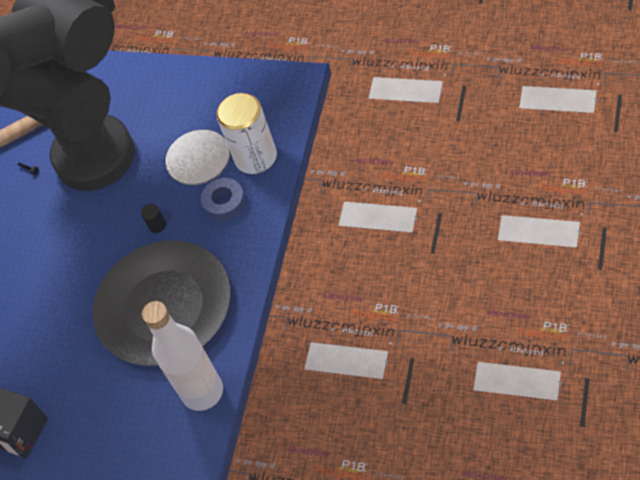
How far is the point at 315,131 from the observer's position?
6.350 feet

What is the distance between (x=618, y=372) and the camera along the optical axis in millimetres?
2531

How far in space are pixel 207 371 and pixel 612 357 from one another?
118.3 centimetres

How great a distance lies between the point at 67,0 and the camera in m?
1.712

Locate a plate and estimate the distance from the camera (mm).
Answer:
(167,282), 1807 mm

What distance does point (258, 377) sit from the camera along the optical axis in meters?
2.667

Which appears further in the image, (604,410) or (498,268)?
(498,268)

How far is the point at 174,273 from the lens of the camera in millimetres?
1813

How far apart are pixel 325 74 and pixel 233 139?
0.235 metres

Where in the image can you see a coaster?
(197, 157)

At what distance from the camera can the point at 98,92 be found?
180.3 cm

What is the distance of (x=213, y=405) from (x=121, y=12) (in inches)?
72.69

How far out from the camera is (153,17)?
3.270m

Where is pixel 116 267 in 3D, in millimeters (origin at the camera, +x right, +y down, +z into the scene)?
(-298, 40, 1821)

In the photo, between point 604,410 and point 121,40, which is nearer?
point 604,410

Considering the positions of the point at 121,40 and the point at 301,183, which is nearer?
the point at 301,183

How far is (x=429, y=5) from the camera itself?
3127 mm

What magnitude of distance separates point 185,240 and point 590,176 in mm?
1245

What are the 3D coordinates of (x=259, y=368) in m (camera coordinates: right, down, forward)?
(-0.130, 0.277, 2.678)
